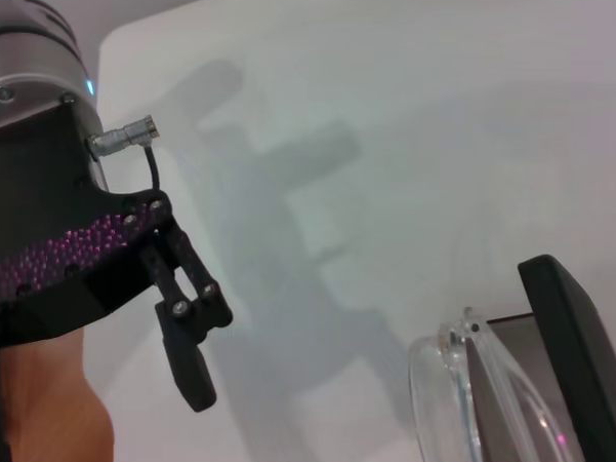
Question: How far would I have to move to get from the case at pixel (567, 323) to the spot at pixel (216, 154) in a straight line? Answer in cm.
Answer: 31.1

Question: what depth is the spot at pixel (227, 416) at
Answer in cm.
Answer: 35.8

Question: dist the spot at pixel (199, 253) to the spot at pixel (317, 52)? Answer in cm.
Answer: 21.9

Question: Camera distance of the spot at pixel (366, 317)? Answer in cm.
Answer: 37.6

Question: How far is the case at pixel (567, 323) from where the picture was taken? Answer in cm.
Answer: 26.7

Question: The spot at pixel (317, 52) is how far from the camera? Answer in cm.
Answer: 54.5

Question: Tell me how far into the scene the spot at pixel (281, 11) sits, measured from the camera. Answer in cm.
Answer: 59.4

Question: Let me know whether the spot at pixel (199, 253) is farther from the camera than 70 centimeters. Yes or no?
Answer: no

